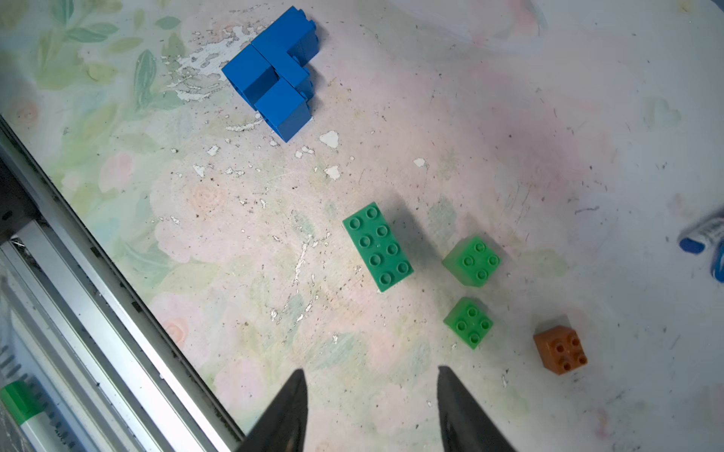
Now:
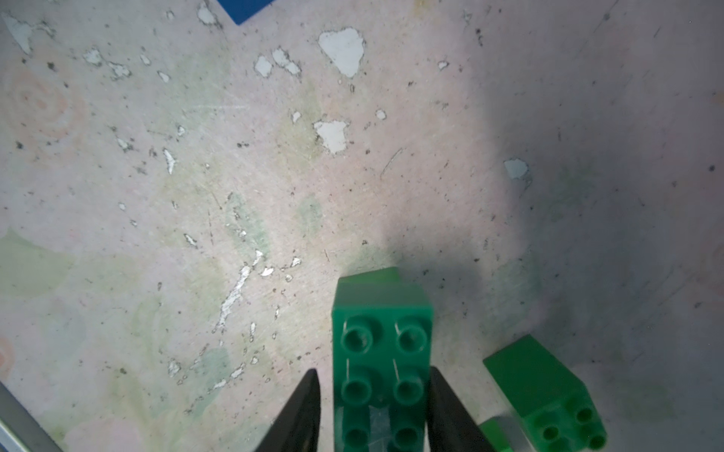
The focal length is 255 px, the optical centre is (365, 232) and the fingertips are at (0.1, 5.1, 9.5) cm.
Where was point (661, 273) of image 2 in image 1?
[514, 188]
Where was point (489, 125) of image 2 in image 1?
[400, 148]
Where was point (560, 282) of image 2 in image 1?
[464, 208]
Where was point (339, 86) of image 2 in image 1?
[331, 152]
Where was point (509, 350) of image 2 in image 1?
[453, 251]
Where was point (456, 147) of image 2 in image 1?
[389, 161]
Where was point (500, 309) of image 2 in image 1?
[439, 230]
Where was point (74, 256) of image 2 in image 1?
[220, 262]
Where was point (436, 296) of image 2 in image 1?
[403, 232]
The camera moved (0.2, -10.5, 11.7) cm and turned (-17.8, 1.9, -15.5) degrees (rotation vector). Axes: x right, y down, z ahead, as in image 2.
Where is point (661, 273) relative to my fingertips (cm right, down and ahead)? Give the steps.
Match in image 1: (514, 188)
Lens distortion: small
Without the rotation = (514, 188) rotated by (17.8, -1.9, 15.5) degrees = (532, 147)
Parallax in x = 532 − 661 = -129 px
Pixels from centre = 532 − 365 = 167 px
Depth = (focal length × move right − pixels from centre × move ahead) / parallax = (255 × 0.2 − 167 × 11.7) / (-129) = (51 − 1953.9) / (-129) = -1902.9 / (-129) = 14.8 cm
Right of the camera ≈ 17.2 cm
Down from the camera ≈ 2.2 cm
From the fingertips = (right, down, depth) − fingertips = (17.2, 2.2, 14.8) − (0.1, 5.1, 9.5) = (17.1, -2.9, 5.3) cm
Between the fingers? no
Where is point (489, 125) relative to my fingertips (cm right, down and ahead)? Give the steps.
Match in image 1: (400, 148)
Lens distortion: small, but non-square pixels can throw off triangulation
Depth by eye ≈ 12.7 cm
Right of the camera ≈ 6.2 cm
Down from the camera ≈ -5.0 cm
From the fingertips = (right, down, depth) − fingertips = (6.2, -5.0, 12.7) − (0.1, 5.1, 9.5) = (6.1, -10.1, 3.2) cm
Between the fingers? no
